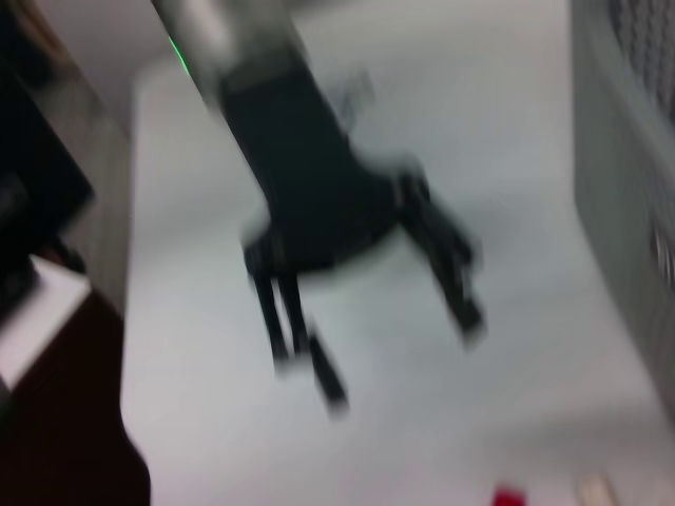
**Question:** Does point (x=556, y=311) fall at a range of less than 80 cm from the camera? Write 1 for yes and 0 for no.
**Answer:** 1

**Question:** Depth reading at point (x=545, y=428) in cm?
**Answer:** 34.6

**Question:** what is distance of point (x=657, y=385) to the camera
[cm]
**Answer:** 33.8

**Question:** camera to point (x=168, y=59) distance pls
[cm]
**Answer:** 66.9

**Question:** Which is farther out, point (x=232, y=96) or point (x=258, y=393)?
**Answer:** point (x=258, y=393)

